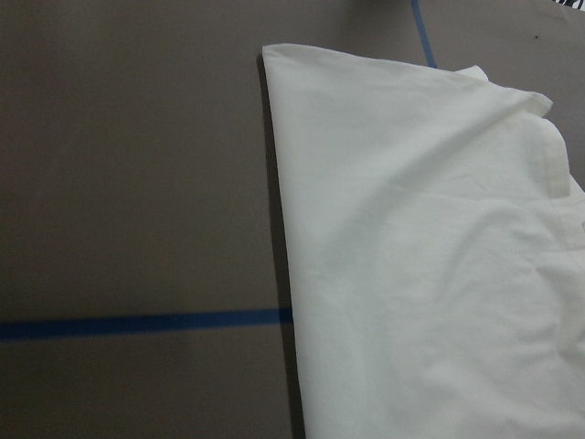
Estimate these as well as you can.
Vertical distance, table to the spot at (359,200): 0.0 centimetres
